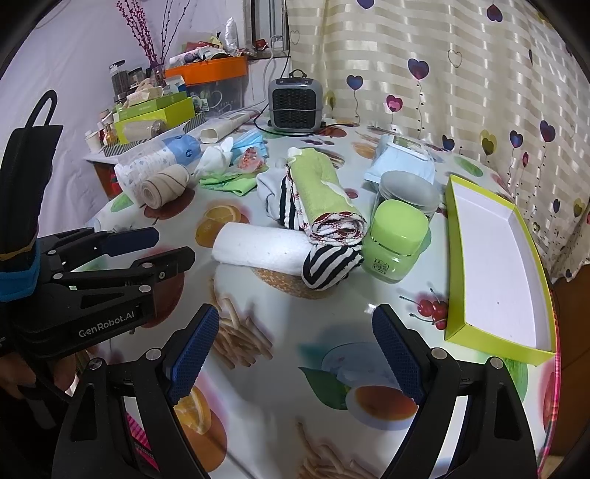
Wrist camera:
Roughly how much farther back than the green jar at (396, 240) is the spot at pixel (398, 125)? 370 millimeters.
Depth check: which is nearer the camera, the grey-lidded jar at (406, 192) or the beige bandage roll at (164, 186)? The grey-lidded jar.
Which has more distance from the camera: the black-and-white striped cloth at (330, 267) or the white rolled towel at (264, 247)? The white rolled towel.
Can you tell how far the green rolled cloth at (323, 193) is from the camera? 181 millimeters.
